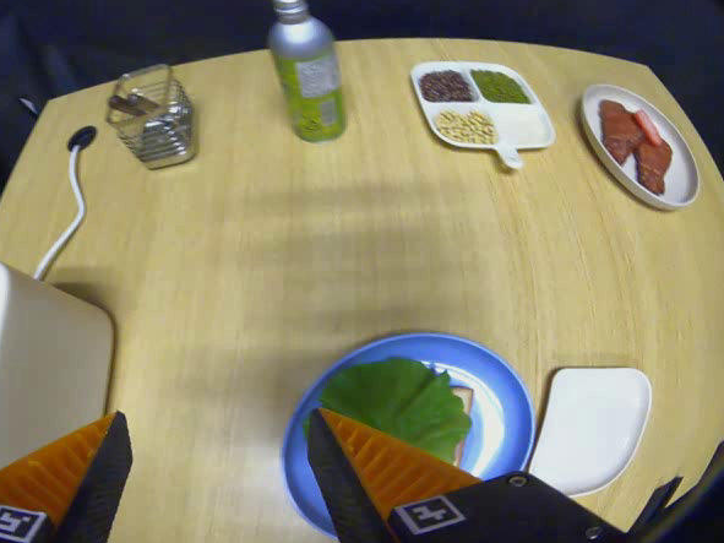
In terms of distance to the camera, between pixel x=277, y=211 and pixel x=108, y=325 the larger belongs to pixel x=277, y=211.
Of the two, pixel x=347, y=0 and pixel x=289, y=394, the farther is pixel x=347, y=0.
Along the camera's viewing axis, pixel x=417, y=141 is 44.0 cm out.
Pixel x=406, y=477 appears at a camera distance of 9.9 cm.
In this image, the depth of pixel x=349, y=80 is roughly 49.1 cm.
